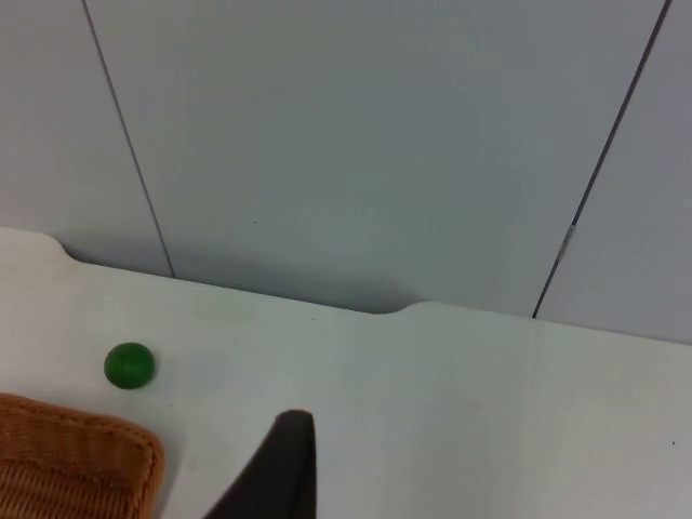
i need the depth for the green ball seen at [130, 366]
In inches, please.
24.0 in or so.

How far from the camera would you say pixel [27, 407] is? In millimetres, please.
Maybe 560 mm.

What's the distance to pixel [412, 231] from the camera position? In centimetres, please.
It's roughly 62.1 cm from the lens.

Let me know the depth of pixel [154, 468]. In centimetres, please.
Maybe 52.7 cm.

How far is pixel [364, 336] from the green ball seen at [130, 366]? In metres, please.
I get 0.228 m.

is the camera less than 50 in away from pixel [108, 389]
yes

